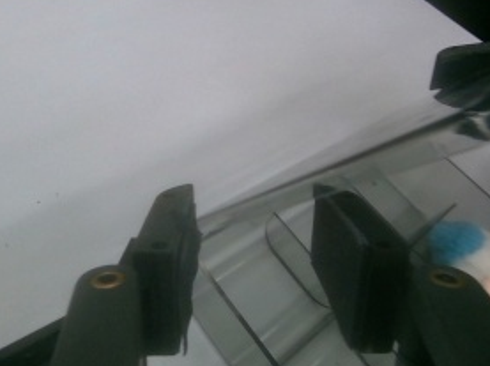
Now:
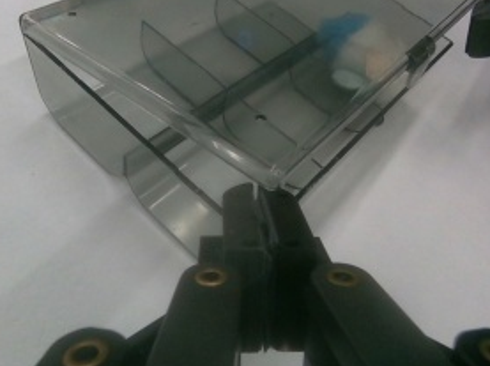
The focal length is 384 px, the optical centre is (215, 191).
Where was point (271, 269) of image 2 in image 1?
moved
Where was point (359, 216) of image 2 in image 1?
out of view
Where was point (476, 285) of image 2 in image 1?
out of view
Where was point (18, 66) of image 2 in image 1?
hidden
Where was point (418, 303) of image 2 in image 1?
out of view
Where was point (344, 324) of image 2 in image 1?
on the gripper
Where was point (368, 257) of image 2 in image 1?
out of view
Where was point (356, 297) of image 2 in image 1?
on the gripper
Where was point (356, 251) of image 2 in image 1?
out of view
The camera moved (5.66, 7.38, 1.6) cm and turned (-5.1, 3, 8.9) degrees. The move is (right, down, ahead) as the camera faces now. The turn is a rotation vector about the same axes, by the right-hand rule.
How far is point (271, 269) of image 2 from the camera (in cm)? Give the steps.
Same point in image 1: it moved, so can't triangulate
Estimated depth ≈ 7.6 cm
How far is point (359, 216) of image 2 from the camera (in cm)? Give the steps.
Same point in image 1: out of view, so can't triangulate
Estimated depth ≈ 18.9 cm
